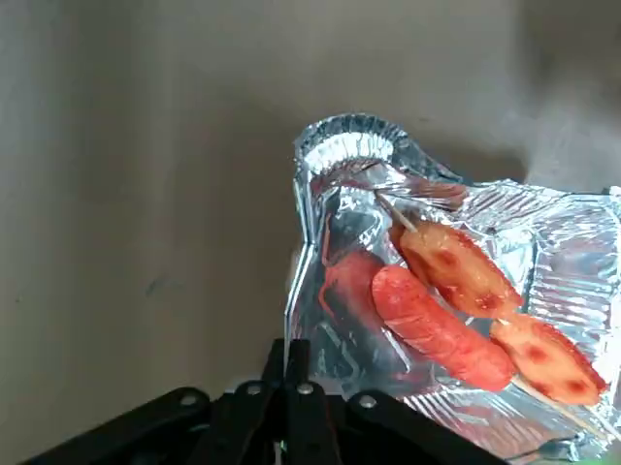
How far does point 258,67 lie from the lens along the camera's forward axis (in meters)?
0.204

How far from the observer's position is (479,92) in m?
0.225

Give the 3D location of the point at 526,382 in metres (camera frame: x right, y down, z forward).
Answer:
(0.102, 0.069, 0.177)

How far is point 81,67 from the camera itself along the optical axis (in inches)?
7.58

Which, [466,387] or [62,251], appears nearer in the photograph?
[466,387]

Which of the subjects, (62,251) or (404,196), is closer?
(404,196)

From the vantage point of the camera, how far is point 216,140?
0.216m

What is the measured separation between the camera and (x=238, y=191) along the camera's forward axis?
23.0cm

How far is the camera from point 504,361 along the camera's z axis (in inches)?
6.87

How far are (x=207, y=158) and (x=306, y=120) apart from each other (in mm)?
62

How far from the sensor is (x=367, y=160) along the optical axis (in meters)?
0.171

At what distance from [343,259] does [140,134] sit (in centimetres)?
13.5

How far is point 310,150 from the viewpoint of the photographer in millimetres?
163

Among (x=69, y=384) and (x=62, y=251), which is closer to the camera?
(x=62, y=251)

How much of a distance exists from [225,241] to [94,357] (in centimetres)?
13.1

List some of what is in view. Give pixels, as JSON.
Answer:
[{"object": "aluminum foil pan", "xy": [543, 263]}]

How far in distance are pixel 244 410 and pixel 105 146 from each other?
177mm

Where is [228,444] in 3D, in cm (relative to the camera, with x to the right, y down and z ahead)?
(-1.8, 4.3, 7.8)
